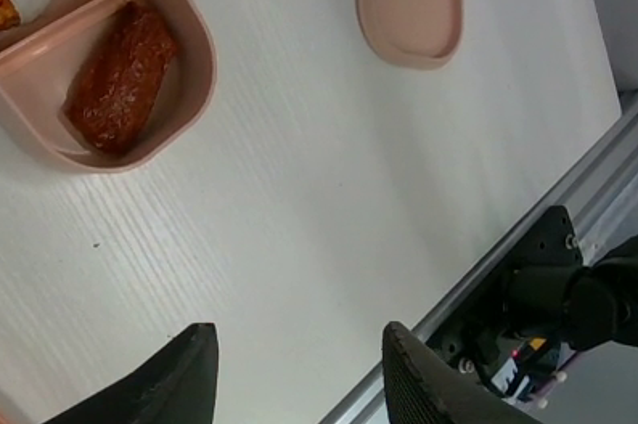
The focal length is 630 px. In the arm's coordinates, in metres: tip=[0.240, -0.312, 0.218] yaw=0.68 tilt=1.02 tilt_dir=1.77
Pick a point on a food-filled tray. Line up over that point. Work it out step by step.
Food-filled tray: pixel (84, 48)
Where the gripper would land: (55, 291)
Error right in the picture ≈ 0.011 m
Error up in the picture ≈ 0.121 m
Picture right, in the arm's axes = (cos(yaw), sin(yaw)) = (cos(0.68), sin(0.68)) = (0.778, 0.629)
Picture up, in the arm's axes = (-sin(yaw), cos(yaw)) = (-0.629, 0.778)
Move = error right * picture right + error up * picture up = 0.011 * (0.778, 0.629) + 0.121 * (-0.629, 0.778) = (-0.068, 0.101) m
New position = tip + move = (0.240, -0.312) + (-0.068, 0.101) = (0.172, -0.211) m
Distance to move = sqrt((-0.068)^2 + 0.101^2) = 0.122 m
Lined up before moving (within 0.02 m)? 0.122 >= 0.02, so no
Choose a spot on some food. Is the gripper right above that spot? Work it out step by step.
Food: pixel (110, 108)
Where the gripper would land: (55, 291)
Error right in the picture ≈ 0.020 m
Error up in the picture ≈ 0.090 m
Picture right, in the arm's axes = (cos(yaw), sin(yaw)) = (cos(0.68), sin(0.68)) = (0.778, 0.629)
Picture up, in the arm's axes = (-sin(yaw), cos(yaw)) = (-0.629, 0.778)
Move = error right * picture right + error up * picture up = 0.020 * (0.778, 0.629) + 0.090 * (-0.629, 0.778) = (-0.041, 0.083) m
New position = tip + move = (0.240, -0.312) + (-0.041, 0.083) = (0.199, -0.229) m
Distance to move = sqrt((-0.041)^2 + 0.083^2) = 0.093 m
Lined up (within 0.02 m)? 0.093 >= 0.02, so no
